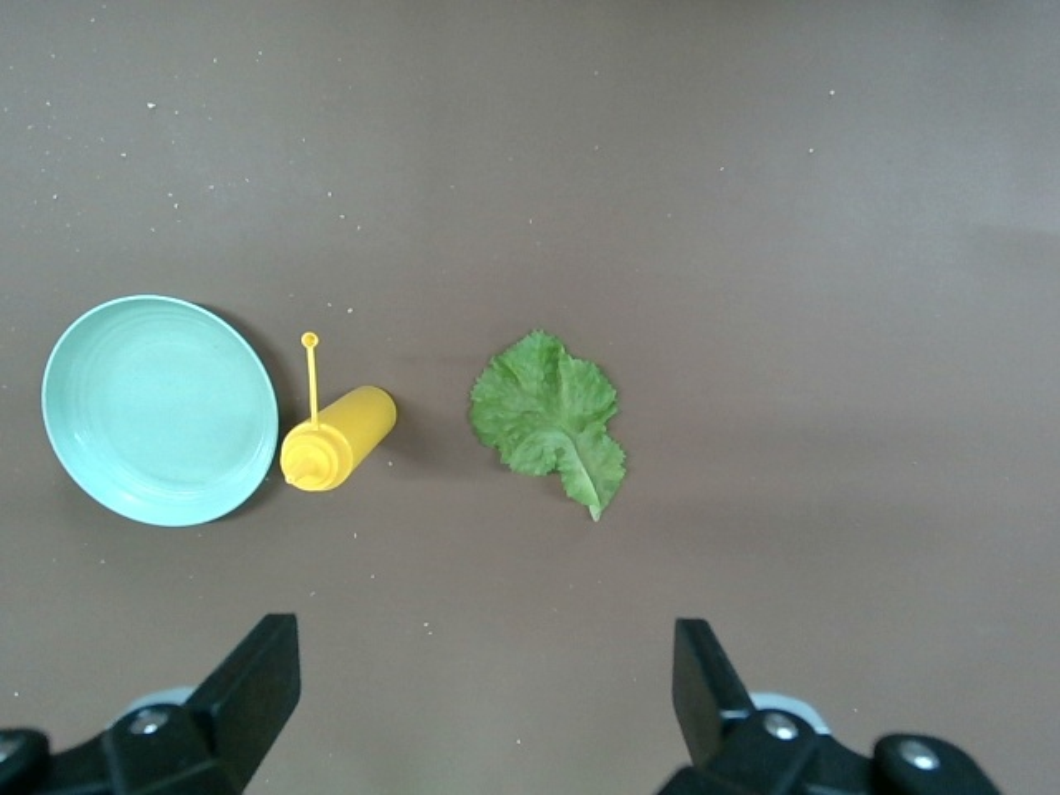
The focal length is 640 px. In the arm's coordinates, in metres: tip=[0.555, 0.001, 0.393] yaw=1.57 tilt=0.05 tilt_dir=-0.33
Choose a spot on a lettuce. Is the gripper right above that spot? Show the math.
Lettuce: pixel (542, 404)
Spot straight below the gripper: (524, 396)
Offset right in the image ~ 0.015 m
Offset up in the image ~ -0.008 m
Image right, in the arm's axes = (cos(yaw), sin(yaw)) = (cos(1.57), sin(1.57)) = (0.001, 1.000)
Image up, in the arm's axes = (-sin(yaw), cos(yaw)) = (-1.000, 0.001)
Move = offset right * image right + offset up * image up = 0.015 * (0.001, 1.000) + (-0.008) * (-1.000, 0.001) = (0.008, 0.015) m
Target = tip + move = (0.555, 0.001) + (0.008, 0.015) = (0.563, 0.016) m
Distance to move = sqrt(0.008**2 + 0.015**2) = 0.017 m
Lined up (within 0.02 m)? 0.017 < 0.02, so yes
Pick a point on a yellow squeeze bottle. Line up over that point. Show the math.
Yellow squeeze bottle: pixel (325, 448)
Spot straight below the gripper: (524, 396)
Offset right in the image ~ -0.125 m
Offset up in the image ~ -0.010 m
Image right, in the arm's axes = (cos(yaw), sin(yaw)) = (cos(1.57), sin(1.57)) = (0.001, 1.000)
Image up, in the arm's axes = (-sin(yaw), cos(yaw)) = (-1.000, 0.001)
Move = offset right * image right + offset up * image up = -0.125 * (0.001, 1.000) + (-0.010) * (-1.000, 0.001) = (0.010, -0.125) m
Target = tip + move = (0.555, 0.001) + (0.010, -0.125) = (0.565, -0.124) m
Distance to move = sqrt(0.010**2 + (-0.125)**2) = 0.125 m
Lined up to begin with (within 0.02 m)? 0.125 >= 0.02, so no
